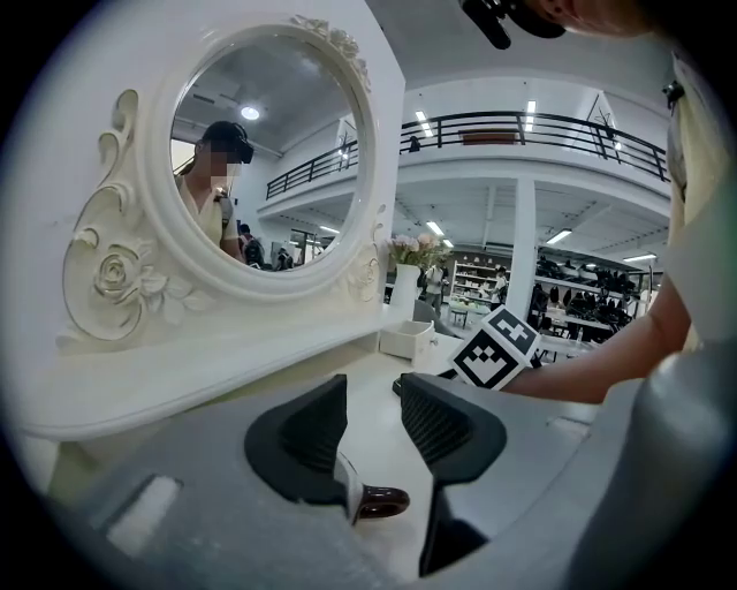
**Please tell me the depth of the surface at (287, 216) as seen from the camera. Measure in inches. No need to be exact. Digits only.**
169

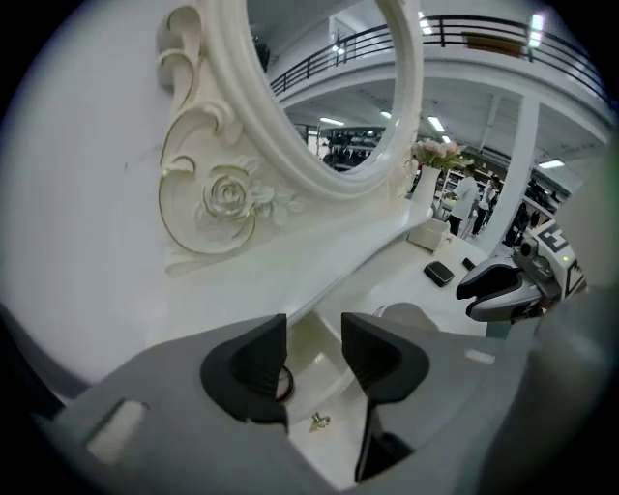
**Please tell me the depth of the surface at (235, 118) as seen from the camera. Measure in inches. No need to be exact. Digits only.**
5

